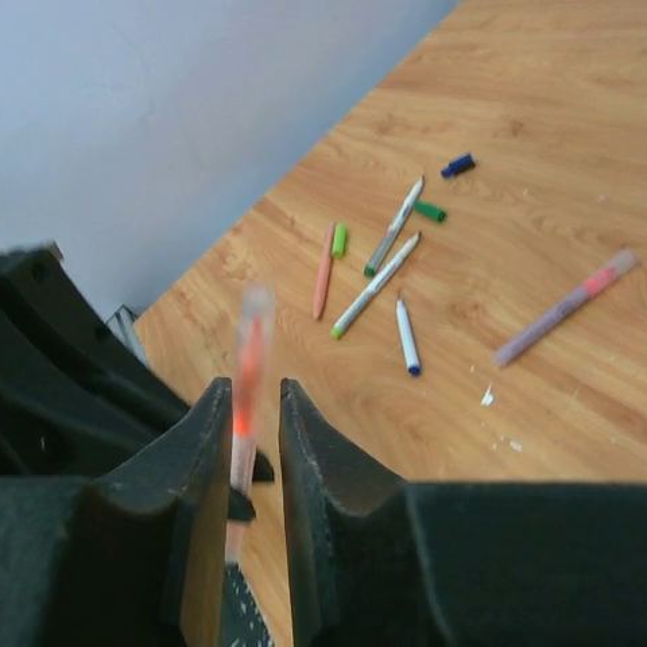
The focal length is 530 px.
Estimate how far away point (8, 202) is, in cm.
68.7
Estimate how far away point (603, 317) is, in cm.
35.5
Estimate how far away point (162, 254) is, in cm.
80.2
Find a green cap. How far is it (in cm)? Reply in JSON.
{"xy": [421, 208], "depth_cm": 52.6}
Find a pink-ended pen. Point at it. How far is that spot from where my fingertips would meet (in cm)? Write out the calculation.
Where the fingertips would meet: at (237, 389), depth ≈ 14.9 cm
Pink-ended pen: at (624, 259), depth ≈ 36.5 cm
Ahead = object depth - fingertip depth = 36.5 - 14.9 = 21.6 cm
Right of the fingertips ≈ 26.3 cm
Down from the fingertips ≈ -6.2 cm
Total distance = sqrt(ahead^2 + right^2 + down^2) = sqrt(21.6^2 + 26.3^2 + (-6.2)^2) = 34.6 cm
